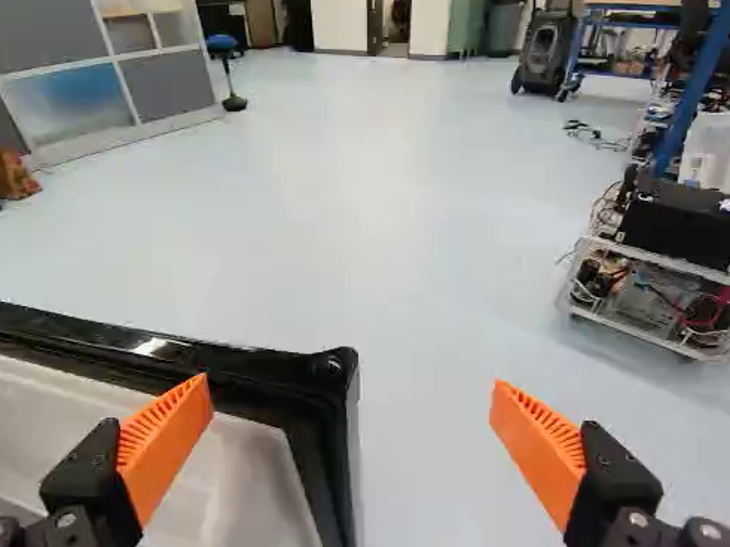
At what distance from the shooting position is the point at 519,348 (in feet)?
4.01

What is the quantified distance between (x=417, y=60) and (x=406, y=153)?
4.86m

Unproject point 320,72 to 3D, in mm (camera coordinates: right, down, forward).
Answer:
(-719, -3234, 6052)

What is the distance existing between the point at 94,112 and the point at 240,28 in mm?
6081

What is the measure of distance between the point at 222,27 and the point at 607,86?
7.07m

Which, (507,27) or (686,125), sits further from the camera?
(507,27)

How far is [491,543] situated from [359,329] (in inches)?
30.00

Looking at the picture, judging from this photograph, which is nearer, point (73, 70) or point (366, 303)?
point (366, 303)

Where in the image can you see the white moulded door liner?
(254, 492)

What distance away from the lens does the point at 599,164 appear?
8.608 feet

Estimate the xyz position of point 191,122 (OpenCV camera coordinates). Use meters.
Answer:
(-1.782, -1.532, 3.739)

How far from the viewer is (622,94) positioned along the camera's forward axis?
444.3cm

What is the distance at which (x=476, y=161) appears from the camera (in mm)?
2703

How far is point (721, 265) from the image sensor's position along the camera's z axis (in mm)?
965

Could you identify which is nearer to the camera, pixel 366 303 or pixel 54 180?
pixel 366 303

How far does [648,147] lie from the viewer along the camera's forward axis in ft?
8.08

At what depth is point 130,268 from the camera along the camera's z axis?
1680 mm

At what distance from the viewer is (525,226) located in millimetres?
1924
